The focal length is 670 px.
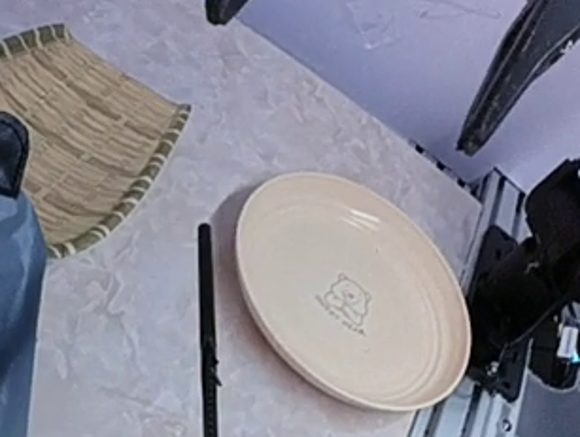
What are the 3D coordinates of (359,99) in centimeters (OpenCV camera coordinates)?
(8.3, -13.9, 77.4)

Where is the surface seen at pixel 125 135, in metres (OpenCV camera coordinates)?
(-0.114, -0.060, 0.459)

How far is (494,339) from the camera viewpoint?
20.62 inches

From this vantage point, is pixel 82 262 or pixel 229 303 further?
pixel 229 303

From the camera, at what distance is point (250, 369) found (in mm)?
410

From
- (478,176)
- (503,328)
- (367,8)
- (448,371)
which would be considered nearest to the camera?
(448,371)

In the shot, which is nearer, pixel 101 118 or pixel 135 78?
pixel 101 118

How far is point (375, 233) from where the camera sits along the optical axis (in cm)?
54.2

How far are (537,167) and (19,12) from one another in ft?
1.862

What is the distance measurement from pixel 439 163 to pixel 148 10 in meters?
0.372

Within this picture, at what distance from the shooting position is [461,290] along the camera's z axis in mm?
574

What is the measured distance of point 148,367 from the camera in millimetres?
374

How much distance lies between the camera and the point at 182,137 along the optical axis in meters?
0.520

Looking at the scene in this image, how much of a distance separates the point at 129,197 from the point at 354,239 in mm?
197

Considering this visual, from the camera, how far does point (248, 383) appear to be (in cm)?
40.2

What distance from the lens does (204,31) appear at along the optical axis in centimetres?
64.0

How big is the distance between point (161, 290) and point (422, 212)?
0.960 ft

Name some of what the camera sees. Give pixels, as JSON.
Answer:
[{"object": "straw tray", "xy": [42, 127]}, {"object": "comb", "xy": [206, 413]}]
